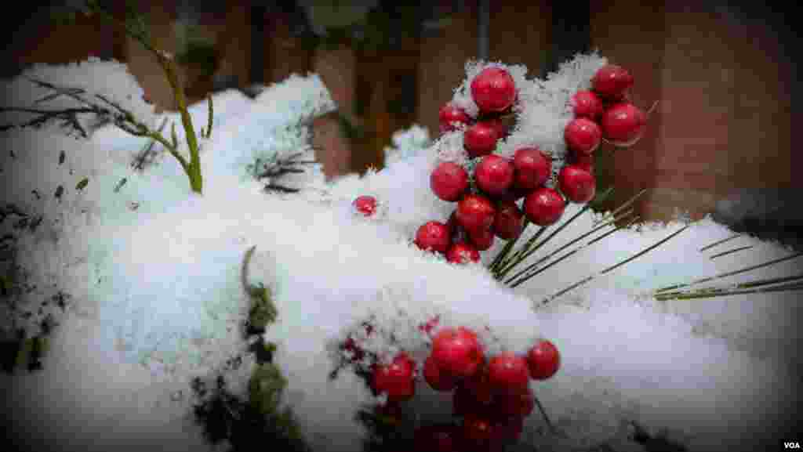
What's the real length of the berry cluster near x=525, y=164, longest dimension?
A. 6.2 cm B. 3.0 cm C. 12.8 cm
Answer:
A
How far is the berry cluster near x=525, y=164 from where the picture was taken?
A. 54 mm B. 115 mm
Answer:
B
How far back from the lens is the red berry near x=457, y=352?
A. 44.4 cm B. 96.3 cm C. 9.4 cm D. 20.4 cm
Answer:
C
